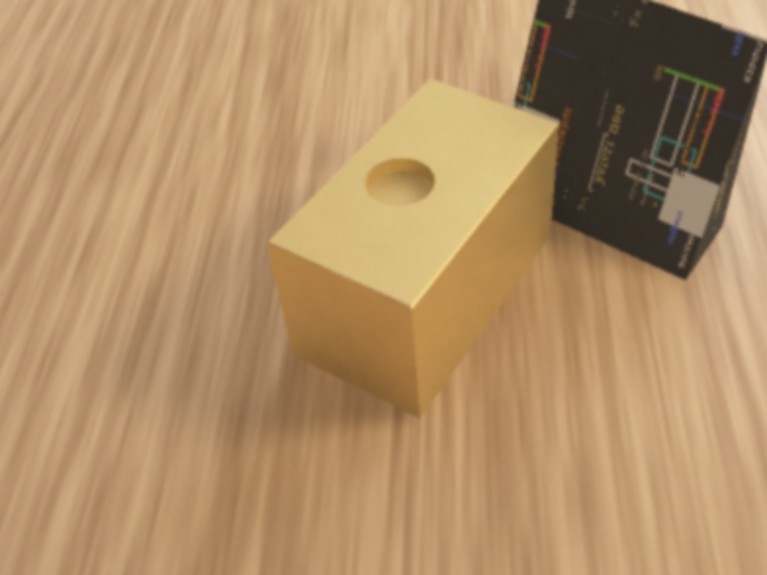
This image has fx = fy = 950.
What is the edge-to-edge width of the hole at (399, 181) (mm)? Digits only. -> 20
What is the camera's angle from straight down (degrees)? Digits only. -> 41
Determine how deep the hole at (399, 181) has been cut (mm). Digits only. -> 5
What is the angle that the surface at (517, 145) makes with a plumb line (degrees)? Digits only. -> 90
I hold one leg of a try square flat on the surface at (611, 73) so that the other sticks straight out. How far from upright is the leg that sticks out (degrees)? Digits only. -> 69
